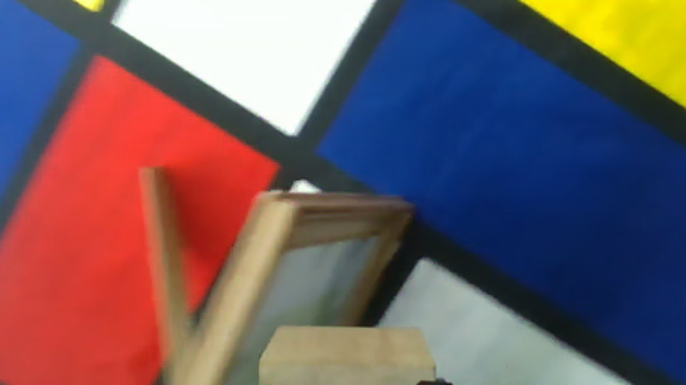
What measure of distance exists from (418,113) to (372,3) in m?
0.093

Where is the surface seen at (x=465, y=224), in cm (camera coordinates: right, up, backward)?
(9.9, -2.6, -54.6)

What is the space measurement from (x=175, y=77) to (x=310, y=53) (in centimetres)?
11.2

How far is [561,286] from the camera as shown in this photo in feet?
1.786

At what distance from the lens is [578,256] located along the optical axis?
1.773 feet

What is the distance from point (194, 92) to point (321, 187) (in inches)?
5.02

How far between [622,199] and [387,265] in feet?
0.633

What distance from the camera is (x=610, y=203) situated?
1.748ft

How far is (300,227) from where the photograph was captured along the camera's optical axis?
1.076 feet

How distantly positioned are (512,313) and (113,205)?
1.121ft

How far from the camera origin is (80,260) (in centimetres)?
58.1

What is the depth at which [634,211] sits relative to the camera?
0.532 metres

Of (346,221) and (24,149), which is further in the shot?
(24,149)

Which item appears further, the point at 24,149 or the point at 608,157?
the point at 24,149

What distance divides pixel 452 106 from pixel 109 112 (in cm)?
27.9

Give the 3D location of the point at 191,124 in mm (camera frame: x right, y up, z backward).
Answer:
(-123, 56, -559)

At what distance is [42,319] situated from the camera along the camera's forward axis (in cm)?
59.0

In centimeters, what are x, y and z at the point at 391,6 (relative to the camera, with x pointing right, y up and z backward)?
(3.8, 14.5, -53.1)

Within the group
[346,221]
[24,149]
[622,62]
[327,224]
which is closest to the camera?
[327,224]

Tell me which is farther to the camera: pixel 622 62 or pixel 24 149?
pixel 24 149

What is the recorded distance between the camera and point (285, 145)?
1.816ft

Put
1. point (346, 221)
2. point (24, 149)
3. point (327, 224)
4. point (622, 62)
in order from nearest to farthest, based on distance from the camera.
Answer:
point (327, 224), point (346, 221), point (622, 62), point (24, 149)

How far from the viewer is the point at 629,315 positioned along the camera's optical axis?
54.1 centimetres
